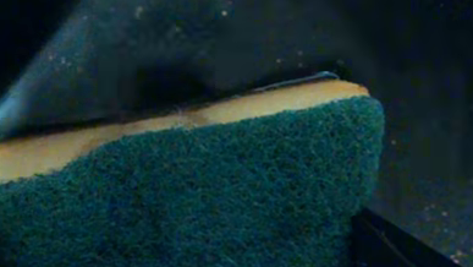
You point straight at the green sponge after moving 0.2 inches right and 0.6 inches up.
The estimated depth of the green sponge from the camera is 3.1 inches.
